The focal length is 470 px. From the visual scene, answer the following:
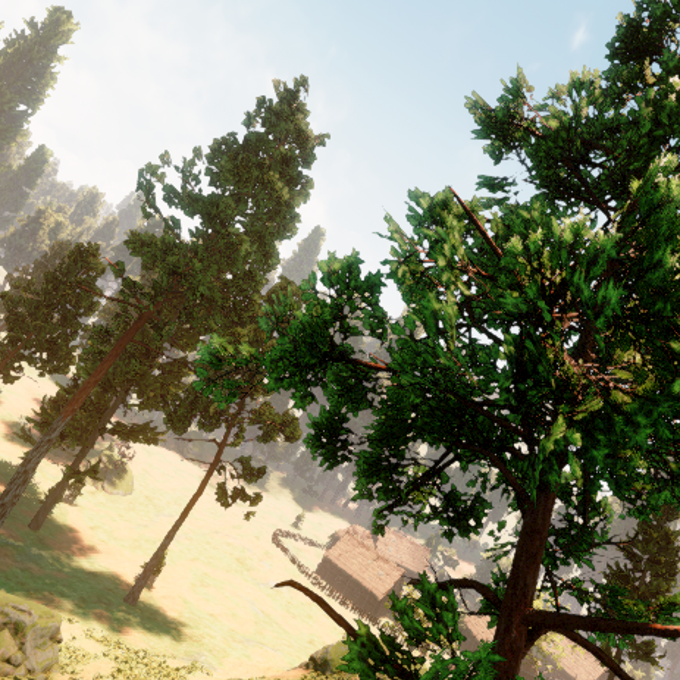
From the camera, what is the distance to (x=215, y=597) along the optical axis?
50.8 m

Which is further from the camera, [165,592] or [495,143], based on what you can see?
[165,592]

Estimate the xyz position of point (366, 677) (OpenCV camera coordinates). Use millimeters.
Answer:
(303, 3622, 4991)

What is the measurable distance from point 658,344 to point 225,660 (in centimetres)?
4229

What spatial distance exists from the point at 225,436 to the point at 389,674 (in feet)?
124

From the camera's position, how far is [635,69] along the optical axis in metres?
8.83

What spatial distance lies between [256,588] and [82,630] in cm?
3156

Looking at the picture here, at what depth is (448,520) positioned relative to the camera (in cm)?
864

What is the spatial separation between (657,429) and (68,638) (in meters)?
36.5

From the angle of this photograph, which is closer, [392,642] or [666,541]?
[392,642]

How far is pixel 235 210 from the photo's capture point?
117 ft

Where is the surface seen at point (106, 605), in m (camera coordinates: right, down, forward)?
(-17.41, 20.06, 36.68)

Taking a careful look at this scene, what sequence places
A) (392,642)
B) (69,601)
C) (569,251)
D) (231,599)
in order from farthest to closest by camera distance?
1. (231,599)
2. (69,601)
3. (392,642)
4. (569,251)

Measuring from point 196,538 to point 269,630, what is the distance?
20.7 meters

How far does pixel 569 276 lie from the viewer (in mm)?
3441

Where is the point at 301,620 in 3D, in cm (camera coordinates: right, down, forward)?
(-440, 3412, 5730)

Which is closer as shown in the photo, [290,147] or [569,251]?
[569,251]

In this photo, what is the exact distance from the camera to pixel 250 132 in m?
40.1

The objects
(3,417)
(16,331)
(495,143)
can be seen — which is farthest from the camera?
(3,417)

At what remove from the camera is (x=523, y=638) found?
5744 millimetres

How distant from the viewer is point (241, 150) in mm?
40841

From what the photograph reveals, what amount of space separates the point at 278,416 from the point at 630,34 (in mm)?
37623

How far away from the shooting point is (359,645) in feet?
17.0
